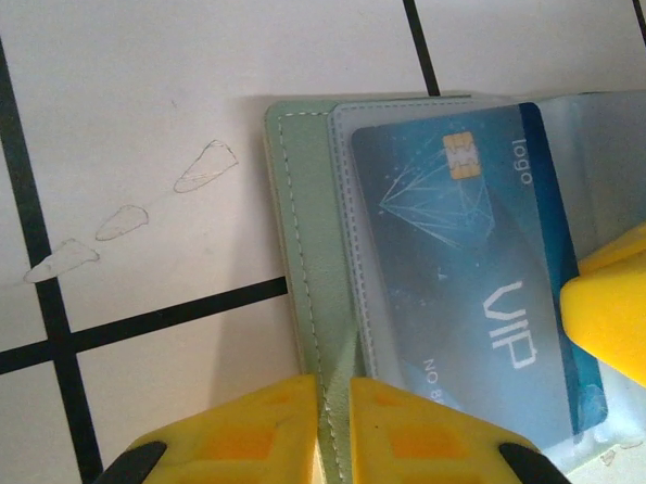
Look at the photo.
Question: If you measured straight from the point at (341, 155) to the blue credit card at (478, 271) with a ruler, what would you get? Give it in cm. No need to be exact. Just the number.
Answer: 4

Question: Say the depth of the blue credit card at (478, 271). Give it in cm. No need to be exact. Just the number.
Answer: 10

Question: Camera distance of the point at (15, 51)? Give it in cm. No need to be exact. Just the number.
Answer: 8

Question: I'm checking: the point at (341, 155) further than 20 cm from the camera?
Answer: no

